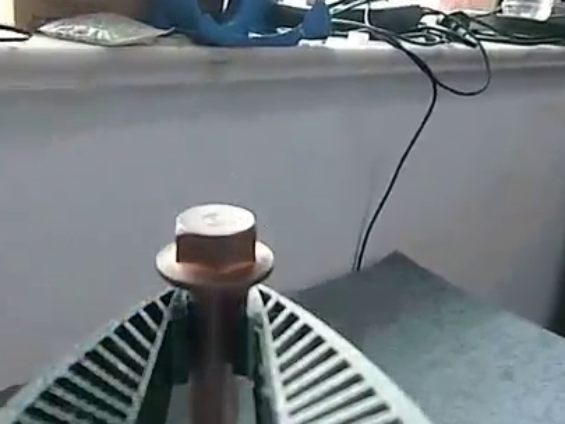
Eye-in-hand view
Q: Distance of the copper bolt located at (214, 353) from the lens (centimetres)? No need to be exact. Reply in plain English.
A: From where the picture was taken, the copper bolt located at (214, 353) is about 12 centimetres away.
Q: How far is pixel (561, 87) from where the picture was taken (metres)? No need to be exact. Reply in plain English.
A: In this image, the depth of pixel (561, 87) is roughly 0.97 metres.
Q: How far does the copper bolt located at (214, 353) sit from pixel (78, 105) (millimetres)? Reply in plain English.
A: The direct distance between pixel (78, 105) and the copper bolt located at (214, 353) works out to 370 millimetres.
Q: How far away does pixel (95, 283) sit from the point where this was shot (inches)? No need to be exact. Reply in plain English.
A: Pixel (95, 283) appears at a camera distance of 20 inches.
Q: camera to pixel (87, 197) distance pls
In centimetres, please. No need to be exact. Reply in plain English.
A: The camera sees pixel (87, 197) at a depth of 48 centimetres.
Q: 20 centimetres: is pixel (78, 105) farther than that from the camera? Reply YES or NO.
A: YES.
